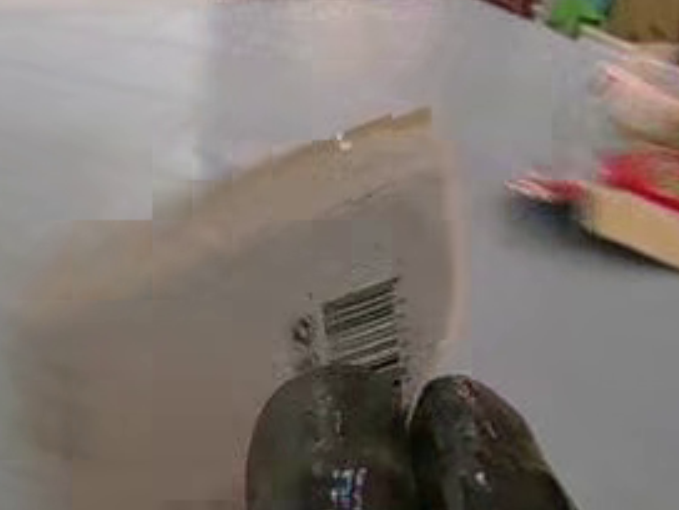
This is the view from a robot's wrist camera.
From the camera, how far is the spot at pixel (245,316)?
4.7 inches

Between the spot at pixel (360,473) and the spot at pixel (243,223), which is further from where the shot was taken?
the spot at pixel (243,223)

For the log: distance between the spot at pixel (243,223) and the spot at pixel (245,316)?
0.4 inches

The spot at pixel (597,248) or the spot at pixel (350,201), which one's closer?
the spot at pixel (350,201)

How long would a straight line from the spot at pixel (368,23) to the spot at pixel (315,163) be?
32.2 inches

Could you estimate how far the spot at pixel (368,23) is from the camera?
36.4 inches

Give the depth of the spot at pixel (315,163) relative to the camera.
5.0 inches

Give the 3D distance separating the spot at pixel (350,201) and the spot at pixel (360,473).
2.0 inches

